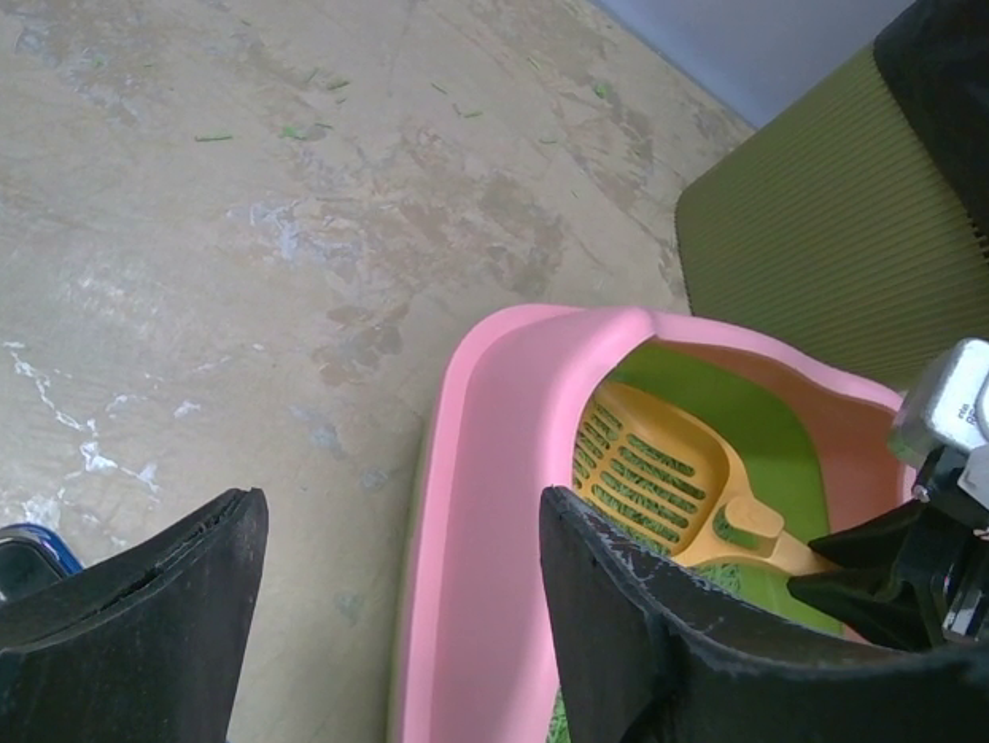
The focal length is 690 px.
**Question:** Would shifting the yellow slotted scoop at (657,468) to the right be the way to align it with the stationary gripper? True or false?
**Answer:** false

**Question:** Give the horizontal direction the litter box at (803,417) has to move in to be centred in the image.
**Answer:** left

